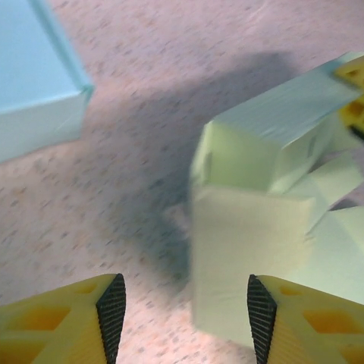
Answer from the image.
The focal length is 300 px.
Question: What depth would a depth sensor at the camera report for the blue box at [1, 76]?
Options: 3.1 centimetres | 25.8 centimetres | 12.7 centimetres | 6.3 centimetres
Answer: 12.7 centimetres

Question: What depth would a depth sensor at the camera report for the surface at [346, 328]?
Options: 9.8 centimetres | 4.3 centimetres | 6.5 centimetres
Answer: 6.5 centimetres

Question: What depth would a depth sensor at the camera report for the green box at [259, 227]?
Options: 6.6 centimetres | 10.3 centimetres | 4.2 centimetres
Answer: 10.3 centimetres

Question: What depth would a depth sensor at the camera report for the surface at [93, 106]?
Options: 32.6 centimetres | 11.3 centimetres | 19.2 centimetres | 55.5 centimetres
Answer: 19.2 centimetres

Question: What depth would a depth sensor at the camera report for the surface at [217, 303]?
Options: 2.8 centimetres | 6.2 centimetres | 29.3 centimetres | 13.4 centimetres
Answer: 13.4 centimetres

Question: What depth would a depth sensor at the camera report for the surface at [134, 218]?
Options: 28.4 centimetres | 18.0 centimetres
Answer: 18.0 centimetres

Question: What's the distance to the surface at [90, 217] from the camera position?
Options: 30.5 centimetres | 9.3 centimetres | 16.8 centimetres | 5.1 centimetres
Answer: 16.8 centimetres

